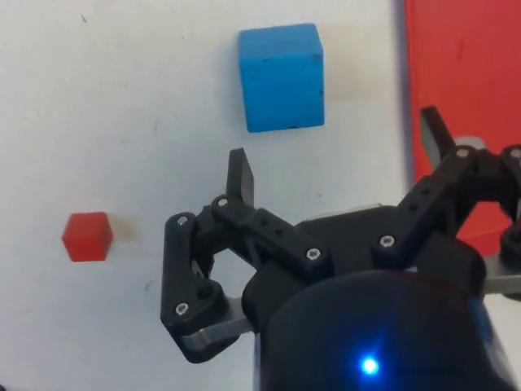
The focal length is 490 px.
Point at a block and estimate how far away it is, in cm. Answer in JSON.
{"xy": [281, 59], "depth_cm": 28.9}
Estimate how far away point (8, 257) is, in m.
0.45
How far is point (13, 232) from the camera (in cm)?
43.0
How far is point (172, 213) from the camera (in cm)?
42.2
